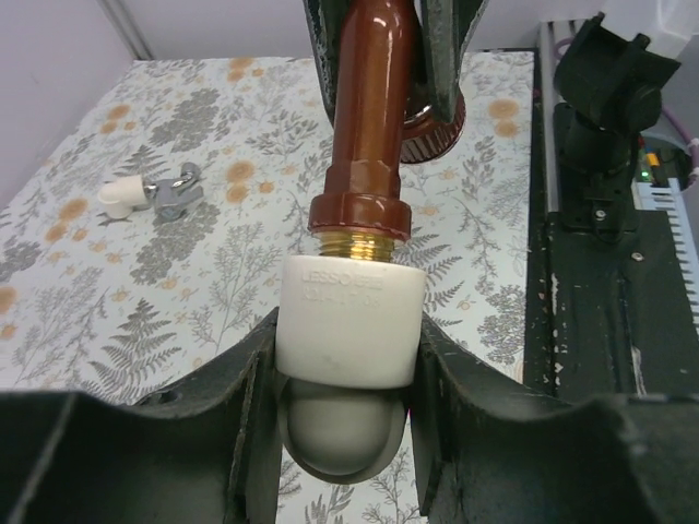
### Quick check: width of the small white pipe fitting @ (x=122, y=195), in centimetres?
4.2

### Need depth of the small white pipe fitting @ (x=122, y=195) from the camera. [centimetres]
52.8

